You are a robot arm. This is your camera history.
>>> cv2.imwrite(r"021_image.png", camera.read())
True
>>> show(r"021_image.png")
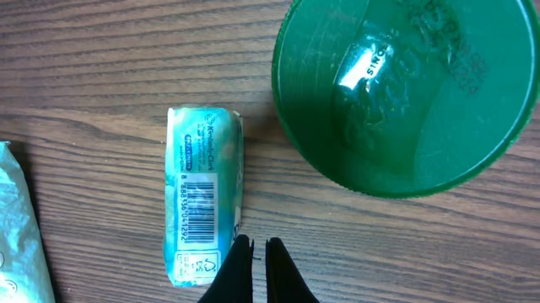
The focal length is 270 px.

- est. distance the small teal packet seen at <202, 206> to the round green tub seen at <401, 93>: 3.3in
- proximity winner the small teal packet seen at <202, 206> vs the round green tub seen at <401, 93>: the round green tub
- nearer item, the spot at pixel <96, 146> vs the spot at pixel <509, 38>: the spot at pixel <509, 38>
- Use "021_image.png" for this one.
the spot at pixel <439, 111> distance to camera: 2.7in
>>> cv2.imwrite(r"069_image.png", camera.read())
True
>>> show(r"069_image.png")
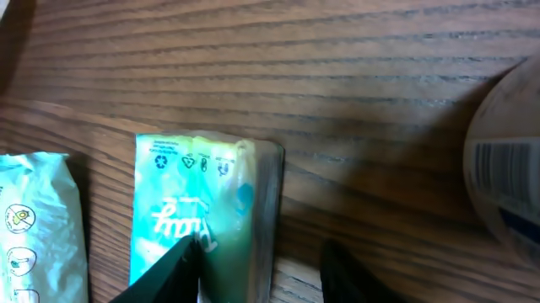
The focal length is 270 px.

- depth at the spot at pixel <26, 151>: 6.3in
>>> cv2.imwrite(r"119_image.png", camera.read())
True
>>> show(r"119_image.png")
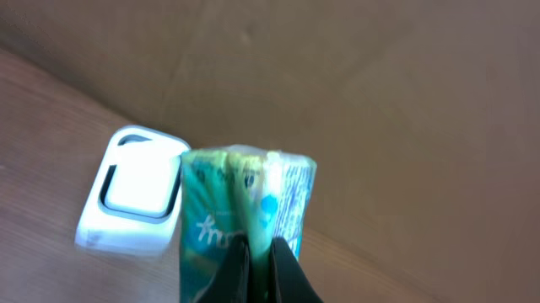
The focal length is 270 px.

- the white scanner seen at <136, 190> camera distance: 11.1in
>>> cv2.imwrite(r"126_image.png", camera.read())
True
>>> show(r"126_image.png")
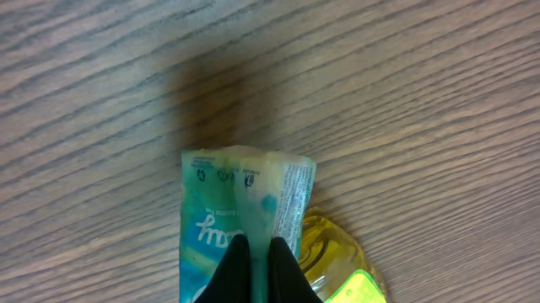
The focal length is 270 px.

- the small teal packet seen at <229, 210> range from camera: 3.7in
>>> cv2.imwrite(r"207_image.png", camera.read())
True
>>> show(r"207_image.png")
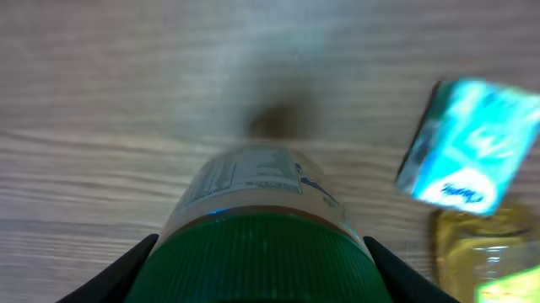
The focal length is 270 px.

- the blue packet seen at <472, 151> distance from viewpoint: 6.1in
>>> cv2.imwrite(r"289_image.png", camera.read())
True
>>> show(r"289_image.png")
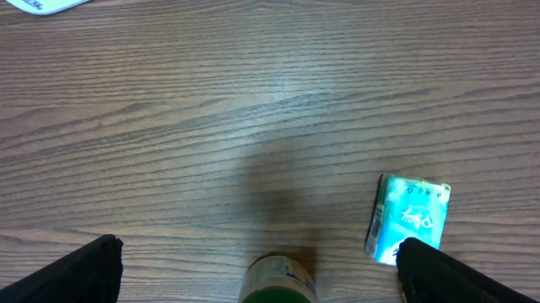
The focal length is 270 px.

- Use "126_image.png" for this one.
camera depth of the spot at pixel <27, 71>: 5.0in
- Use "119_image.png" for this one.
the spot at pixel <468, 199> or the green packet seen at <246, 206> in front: the green packet seen at <246, 206>
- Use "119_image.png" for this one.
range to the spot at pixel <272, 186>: 3.4in
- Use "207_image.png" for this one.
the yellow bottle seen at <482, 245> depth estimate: 6.7in
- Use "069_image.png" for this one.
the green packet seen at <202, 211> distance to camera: 3.3in
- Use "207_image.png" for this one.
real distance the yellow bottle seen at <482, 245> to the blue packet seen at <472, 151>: 2.5in
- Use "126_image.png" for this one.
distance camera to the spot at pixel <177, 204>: 6.4in
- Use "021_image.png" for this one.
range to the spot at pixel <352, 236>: 6.2in
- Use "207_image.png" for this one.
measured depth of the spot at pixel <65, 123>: 7.5in
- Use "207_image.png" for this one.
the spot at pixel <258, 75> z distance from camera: 6.9in
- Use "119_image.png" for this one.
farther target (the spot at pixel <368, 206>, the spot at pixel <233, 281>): the spot at pixel <368, 206>
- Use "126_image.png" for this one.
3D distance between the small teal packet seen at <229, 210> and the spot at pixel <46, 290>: 6.1in
